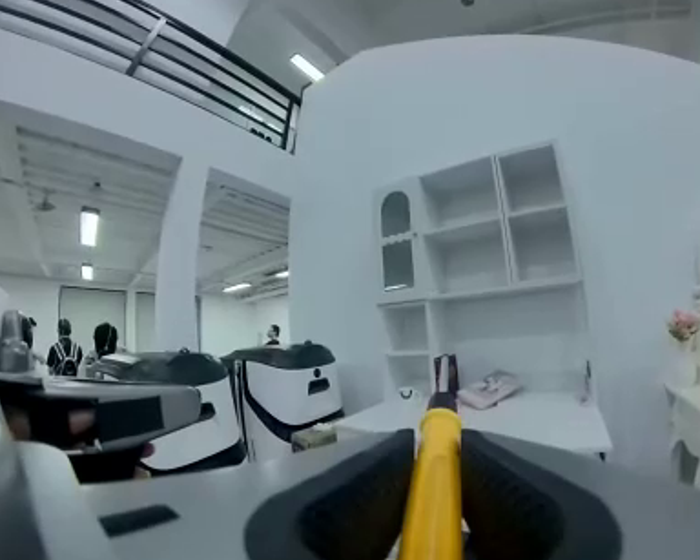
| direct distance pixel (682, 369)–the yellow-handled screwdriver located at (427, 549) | 1407 millimeters |
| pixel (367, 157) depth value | 2012 millimeters |
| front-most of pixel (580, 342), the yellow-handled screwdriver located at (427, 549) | The yellow-handled screwdriver located at (427, 549) |
